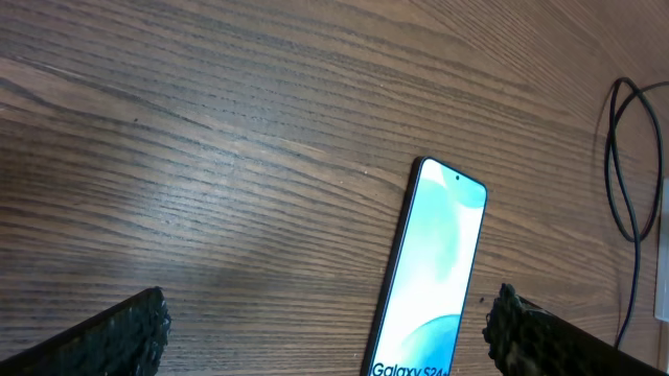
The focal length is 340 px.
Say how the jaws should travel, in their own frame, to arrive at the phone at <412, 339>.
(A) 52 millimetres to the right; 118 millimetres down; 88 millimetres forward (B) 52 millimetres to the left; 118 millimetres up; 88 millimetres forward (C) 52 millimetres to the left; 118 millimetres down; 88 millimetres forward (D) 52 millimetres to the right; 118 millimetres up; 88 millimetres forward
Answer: (A)
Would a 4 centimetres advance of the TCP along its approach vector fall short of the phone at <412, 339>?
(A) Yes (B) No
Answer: (A)
